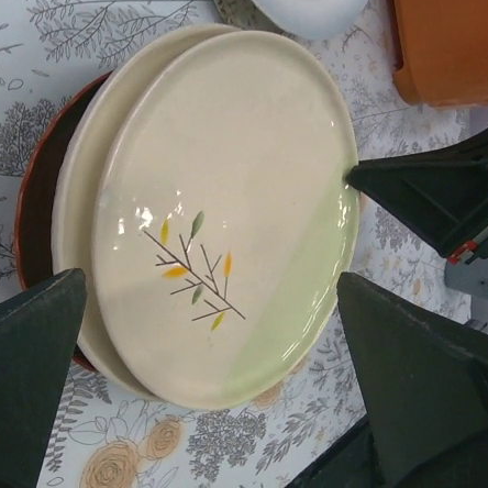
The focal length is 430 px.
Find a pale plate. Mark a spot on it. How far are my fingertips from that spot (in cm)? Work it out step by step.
Where the fingertips would meet: at (210, 280), depth: about 14.9 cm
Pale plate: at (234, 153), depth: about 22.5 cm
Forward = object depth - fingertip depth = 22.5 - 14.9 = 7.6 cm
Right of the fingertips: about 1.2 cm
Down from the fingertips: about -5.7 cm
Total distance = sqrt(forward^2 + right^2 + down^2) = sqrt(7.6^2 + 1.2^2 + (-5.7)^2) = 9.6 cm
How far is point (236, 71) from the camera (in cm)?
21.2
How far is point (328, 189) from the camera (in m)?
0.292
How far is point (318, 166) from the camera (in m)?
0.278
